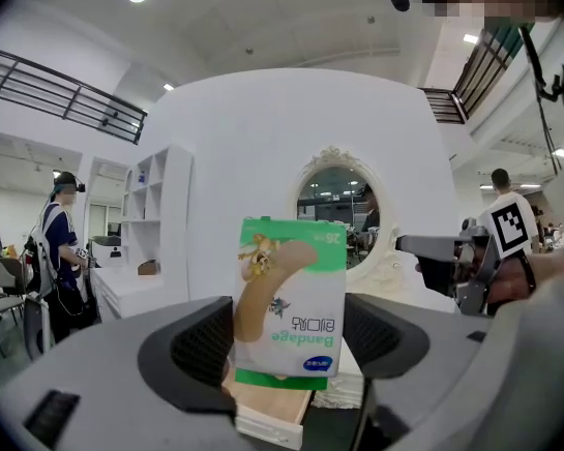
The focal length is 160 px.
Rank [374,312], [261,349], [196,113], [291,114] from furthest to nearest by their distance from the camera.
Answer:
[196,113]
[291,114]
[261,349]
[374,312]

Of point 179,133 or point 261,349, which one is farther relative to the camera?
point 179,133

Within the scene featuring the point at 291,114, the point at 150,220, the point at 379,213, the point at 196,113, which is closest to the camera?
the point at 379,213

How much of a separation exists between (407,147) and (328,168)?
453mm

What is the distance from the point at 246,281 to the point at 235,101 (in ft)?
5.35

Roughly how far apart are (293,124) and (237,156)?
1.550 ft

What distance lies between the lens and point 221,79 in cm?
130.6

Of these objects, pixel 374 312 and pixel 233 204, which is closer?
pixel 374 312

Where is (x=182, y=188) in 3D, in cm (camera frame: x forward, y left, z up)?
(123.0, 88.1, 31.5)

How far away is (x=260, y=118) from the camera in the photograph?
1031mm

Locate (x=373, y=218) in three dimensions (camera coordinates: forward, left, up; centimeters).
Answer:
(73.7, -47.2, 3.1)

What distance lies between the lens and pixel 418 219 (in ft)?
1.96

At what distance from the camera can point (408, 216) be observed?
621 millimetres

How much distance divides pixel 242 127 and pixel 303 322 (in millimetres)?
1345

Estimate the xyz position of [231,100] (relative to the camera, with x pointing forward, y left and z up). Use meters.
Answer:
(1.187, 0.491, 1.172)

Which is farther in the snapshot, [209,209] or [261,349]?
[209,209]

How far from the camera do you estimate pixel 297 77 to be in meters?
0.93

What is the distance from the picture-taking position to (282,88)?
3.200ft

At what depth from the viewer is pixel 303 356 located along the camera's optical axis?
0.09 meters

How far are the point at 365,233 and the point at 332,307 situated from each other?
0.77 m

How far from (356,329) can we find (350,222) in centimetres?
77.8

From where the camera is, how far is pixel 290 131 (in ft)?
3.02

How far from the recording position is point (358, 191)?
0.76 m
